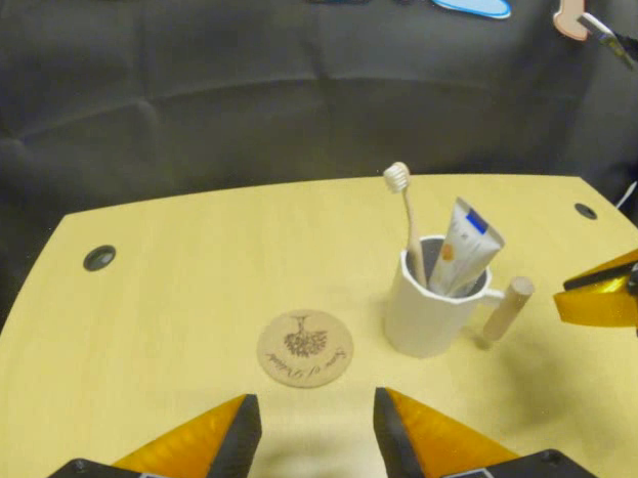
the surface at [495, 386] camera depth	28.7 cm
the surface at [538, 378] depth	28.6 cm
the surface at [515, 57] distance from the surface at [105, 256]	85.1 cm
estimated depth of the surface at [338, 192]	57.5 cm
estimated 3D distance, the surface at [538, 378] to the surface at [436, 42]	61.4 cm
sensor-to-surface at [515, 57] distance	46.8 cm
